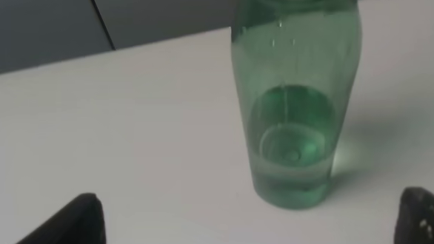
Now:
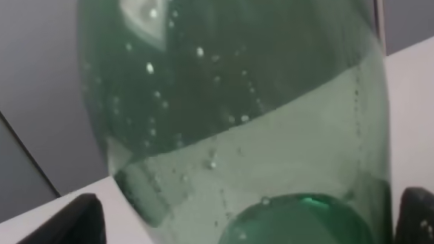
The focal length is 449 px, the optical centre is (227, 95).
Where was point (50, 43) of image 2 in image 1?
out of view
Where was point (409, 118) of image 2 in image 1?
[389, 51]
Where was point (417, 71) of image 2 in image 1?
[408, 15]
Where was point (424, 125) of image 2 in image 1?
[397, 58]
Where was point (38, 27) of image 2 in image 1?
out of view
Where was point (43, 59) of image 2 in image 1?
out of view
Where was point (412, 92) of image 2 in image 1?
[398, 32]
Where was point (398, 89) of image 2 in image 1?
[390, 26]
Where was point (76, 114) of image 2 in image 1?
out of view
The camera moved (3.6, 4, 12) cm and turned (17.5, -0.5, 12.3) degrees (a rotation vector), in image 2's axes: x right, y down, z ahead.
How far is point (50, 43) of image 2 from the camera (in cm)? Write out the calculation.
Match in image 1: out of view, so can't triangulate
Estimated depth: about 41.8 cm
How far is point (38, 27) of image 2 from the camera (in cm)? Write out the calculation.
Match in image 1: out of view, so can't triangulate
Estimated depth: about 40.9 cm
